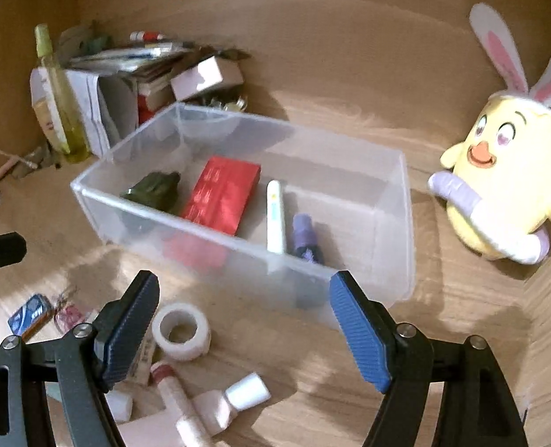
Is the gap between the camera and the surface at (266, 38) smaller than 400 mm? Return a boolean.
true
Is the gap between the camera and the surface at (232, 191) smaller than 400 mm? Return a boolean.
true
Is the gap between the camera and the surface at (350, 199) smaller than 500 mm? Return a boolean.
true
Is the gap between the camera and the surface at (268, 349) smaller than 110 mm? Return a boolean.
false
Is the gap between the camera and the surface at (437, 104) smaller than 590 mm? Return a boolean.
true
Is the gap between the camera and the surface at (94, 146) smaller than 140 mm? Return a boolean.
false
